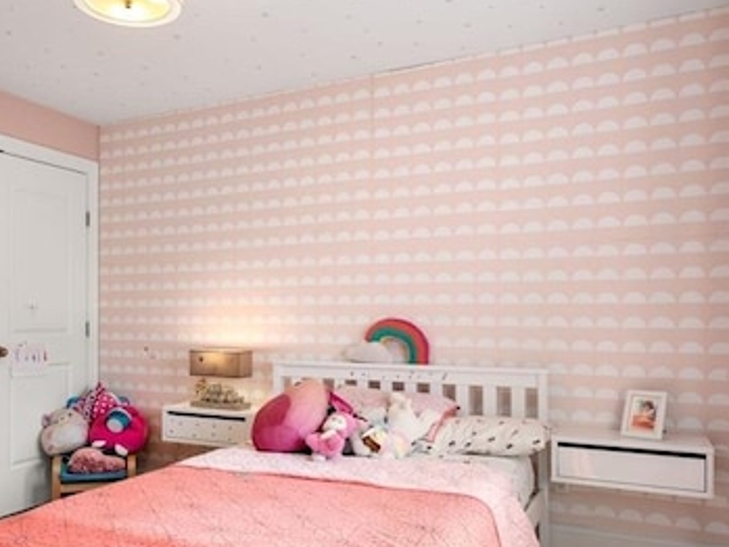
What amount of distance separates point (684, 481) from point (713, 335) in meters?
0.70

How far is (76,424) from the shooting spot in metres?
4.01

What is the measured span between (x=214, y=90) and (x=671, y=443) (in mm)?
2990

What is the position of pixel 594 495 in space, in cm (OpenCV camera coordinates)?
(109, 108, 337)

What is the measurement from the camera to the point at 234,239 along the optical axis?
422 centimetres

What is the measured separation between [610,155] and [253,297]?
206cm

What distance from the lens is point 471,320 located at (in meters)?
3.62

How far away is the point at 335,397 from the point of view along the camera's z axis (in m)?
3.22

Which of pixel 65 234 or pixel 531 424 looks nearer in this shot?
pixel 531 424

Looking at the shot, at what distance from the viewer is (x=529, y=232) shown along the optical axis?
3550 mm

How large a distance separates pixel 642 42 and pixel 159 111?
2758 mm

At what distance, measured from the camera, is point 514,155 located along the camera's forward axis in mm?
3609

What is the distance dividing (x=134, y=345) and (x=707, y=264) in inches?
130

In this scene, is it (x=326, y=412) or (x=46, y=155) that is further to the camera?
(x=46, y=155)

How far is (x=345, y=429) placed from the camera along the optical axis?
2.94m

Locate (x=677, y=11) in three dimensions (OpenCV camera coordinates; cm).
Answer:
(134, -113, 332)

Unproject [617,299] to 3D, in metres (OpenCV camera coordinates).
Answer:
(1.16, 0.14, 3.38)

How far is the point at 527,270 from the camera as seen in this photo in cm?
354

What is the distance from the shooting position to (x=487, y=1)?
10.2 ft

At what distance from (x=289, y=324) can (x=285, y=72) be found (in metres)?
1.41

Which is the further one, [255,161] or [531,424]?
[255,161]
